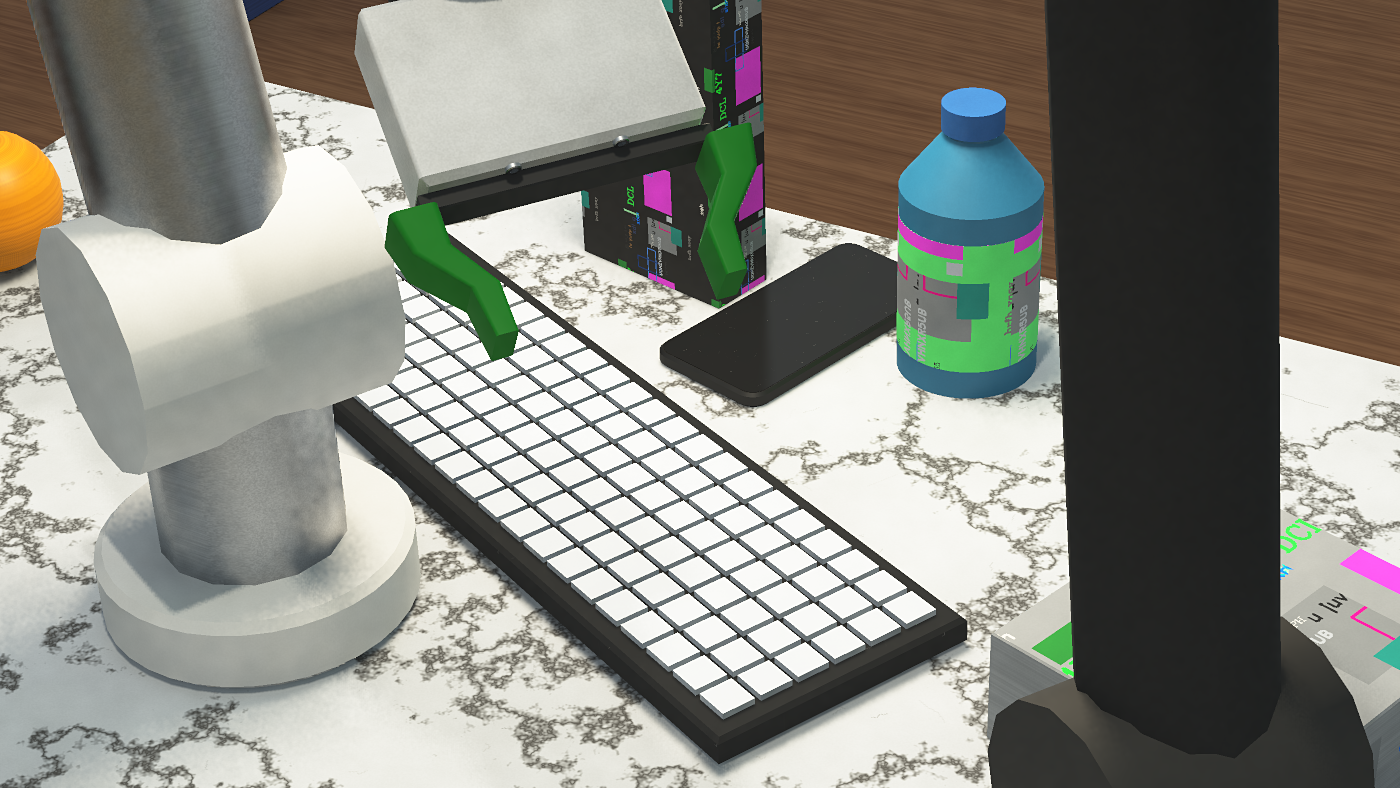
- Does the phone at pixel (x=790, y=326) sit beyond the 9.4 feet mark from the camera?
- No.
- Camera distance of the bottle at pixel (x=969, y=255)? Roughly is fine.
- 4 feet.
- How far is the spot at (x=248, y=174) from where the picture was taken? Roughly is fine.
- About 3 feet from the camera.
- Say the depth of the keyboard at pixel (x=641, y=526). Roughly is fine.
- Close to 4 feet.
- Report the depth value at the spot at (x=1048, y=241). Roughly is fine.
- 9 feet from the camera.
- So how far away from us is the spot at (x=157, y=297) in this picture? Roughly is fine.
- It's about 3 feet away.
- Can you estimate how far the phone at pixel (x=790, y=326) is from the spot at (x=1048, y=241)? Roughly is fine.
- Close to 5 feet.
